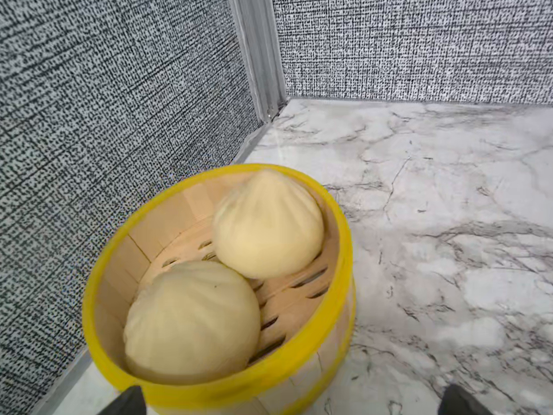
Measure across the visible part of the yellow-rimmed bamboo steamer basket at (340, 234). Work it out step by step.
True span ≈ 15.0 cm
Edges: (157, 412), (304, 174)
Apparent span = sqrt((304 - 157)^2 + (412 - 174)^2) = 280 px
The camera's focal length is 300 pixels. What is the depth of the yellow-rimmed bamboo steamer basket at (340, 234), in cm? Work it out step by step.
Distance = focal length * true span / apparent span = 300 * 15.0 / 280 = 16.1 cm
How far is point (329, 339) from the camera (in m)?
0.144
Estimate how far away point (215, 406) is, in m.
0.124
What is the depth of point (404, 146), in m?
0.333
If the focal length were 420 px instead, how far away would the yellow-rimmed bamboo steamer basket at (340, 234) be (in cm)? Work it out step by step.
Distance = focal length * true span / apparent span = 420 * 15.0 / 280 = 22.5 cm
